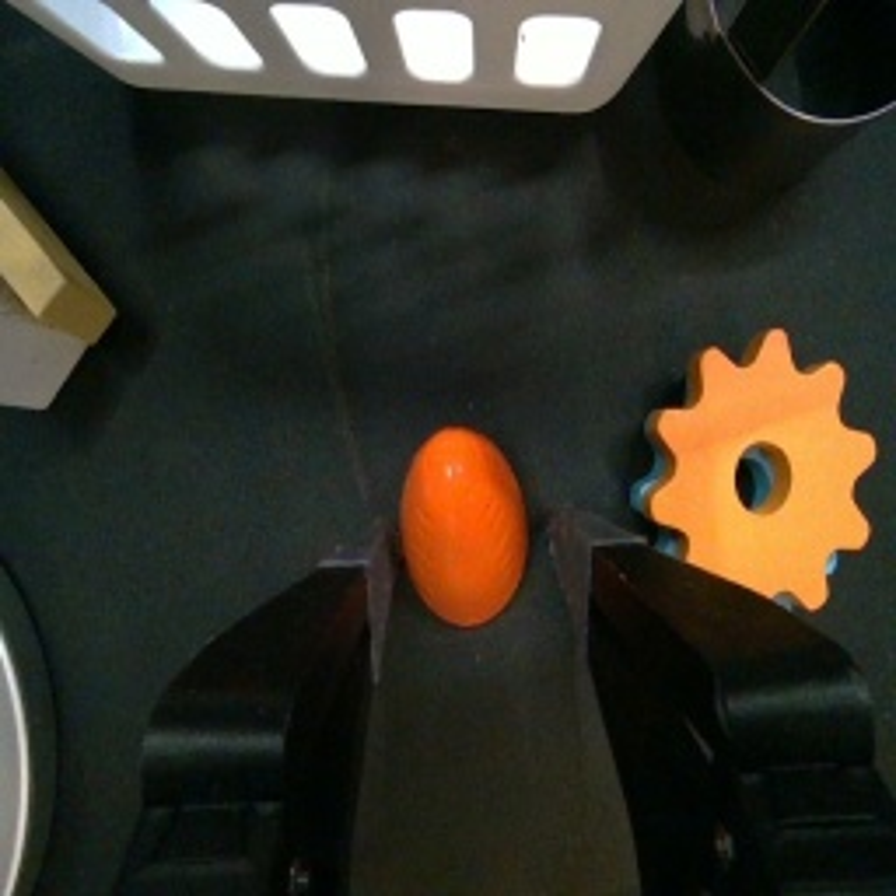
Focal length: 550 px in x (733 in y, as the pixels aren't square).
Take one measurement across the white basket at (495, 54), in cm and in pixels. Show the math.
True span ≈ 12.6 cm
Opposite edges: (92, 56), (642, 56)
Apparent span = 642 - 92 = 550 px
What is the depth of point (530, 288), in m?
0.145
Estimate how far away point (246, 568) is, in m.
0.151
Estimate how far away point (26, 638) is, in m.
0.152
